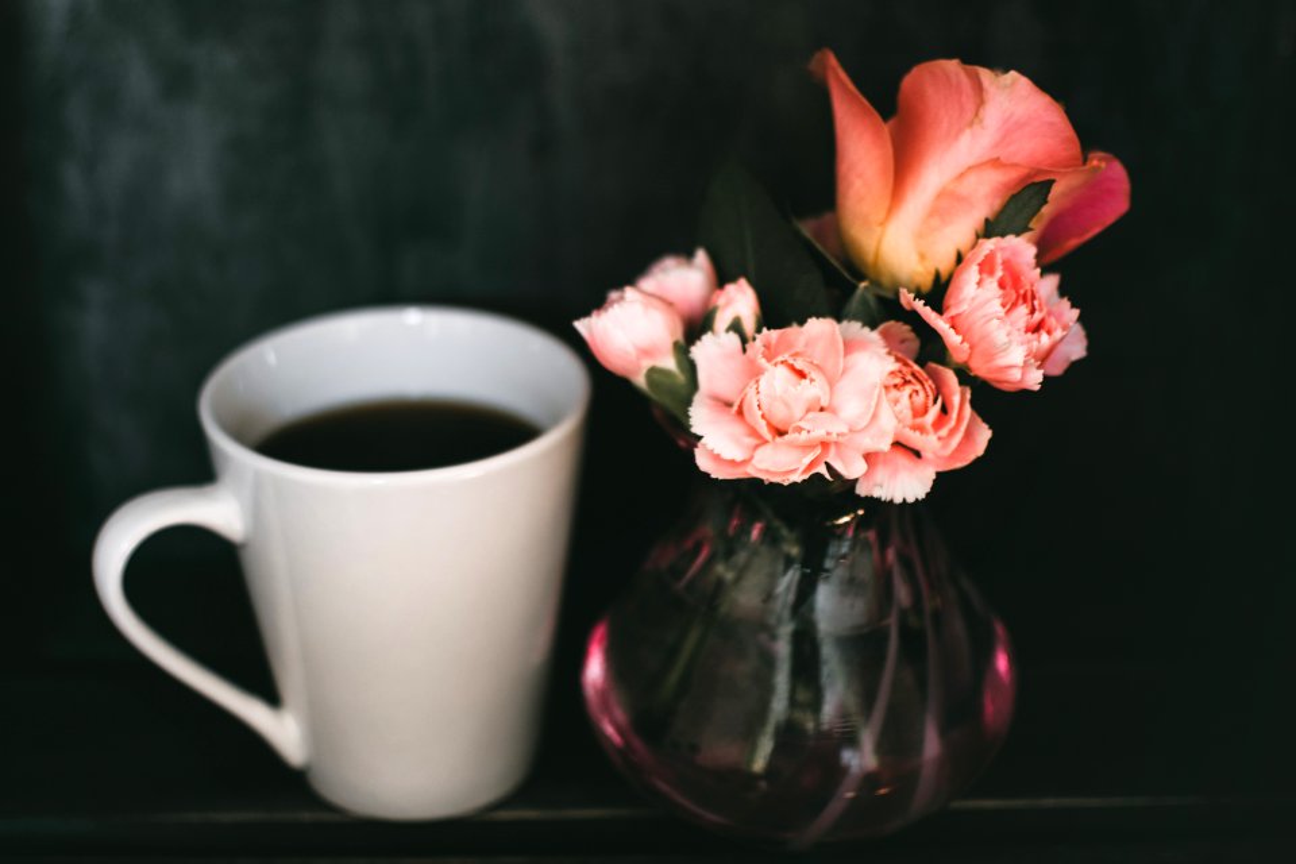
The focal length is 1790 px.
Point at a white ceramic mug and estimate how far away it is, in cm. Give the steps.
Location: (386, 559)
Edges: (378, 312), (390, 814)
Size in the image = sqrt((390 - 378)^2 + (814 - 312)^2) = 502 px
Real size ≈ 12.3 cm
Distance = focal length * real size / size in the image = 1790 * 12.3 / 502 = 43.9 cm
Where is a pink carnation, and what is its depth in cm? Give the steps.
Location: (791, 402)
Edges: (691, 419), (880, 386)
Size in the image = sqrt((880 - 691)^2 + (419 - 386)^2) = 192 px
Real size ≈ 4.1 cm
Distance = focal length * real size / size in the image = 1790 * 4.1 / 192 = 38.2 cm
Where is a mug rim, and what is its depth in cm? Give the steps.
Location: (392, 477)
Edges: (200, 409), (589, 396)
Size in the image = sqrt((589 - 200)^2 + (409 - 396)^2) = 389 px
Real size ≈ 9.1 cm
Distance = focal length * real size / size in the image = 1790 * 9.1 / 389 = 41.9 cm
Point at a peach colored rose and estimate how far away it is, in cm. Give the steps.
Location: (959, 169)
Edges: (837, 166), (1126, 174)
Size in the image = sqrt((1126 - 837)^2 + (174 - 166)^2) = 289 px
Real size ≈ 6.4 cm
Distance = focal length * real size / size in the image = 1790 * 6.4 / 289 = 39.6 cm
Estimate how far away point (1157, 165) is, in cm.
48.3
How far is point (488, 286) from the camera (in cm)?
49.9
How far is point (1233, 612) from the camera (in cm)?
52.7
